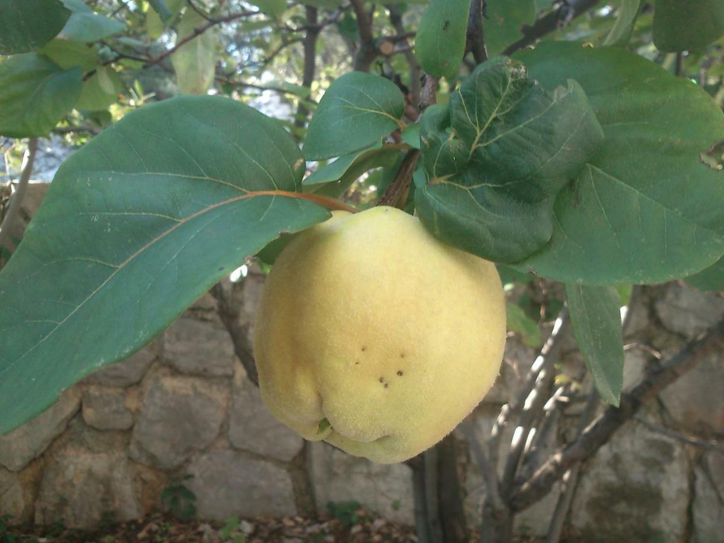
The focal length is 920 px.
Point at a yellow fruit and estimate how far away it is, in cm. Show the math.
Pixel: (377, 335)
Opposite edges: (254, 355), (504, 314)
Apparent size = √((504 − 254)² + (355 − 314)²) = 253 px
Physical size ≈ 8.3 cm
Distance from the camera = focal length × physical size ÷ apparent size = 920 × 8.3 ÷ 253 = 30.2 cm
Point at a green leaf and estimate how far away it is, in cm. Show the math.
Pixel: (502, 160)
Opposite edges: (459, 247), (540, 86)
Apparent size = √((540 − 459)² + (247 − 86)²) = 180 px
Physical size ≈ 5.9 cm
Distance from the camera = focal length × physical size ÷ apparent size = 920 × 5.9 ÷ 180 = 30.2 cm
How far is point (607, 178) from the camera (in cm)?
31.0
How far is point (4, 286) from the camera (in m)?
0.29
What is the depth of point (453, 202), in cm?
30.4
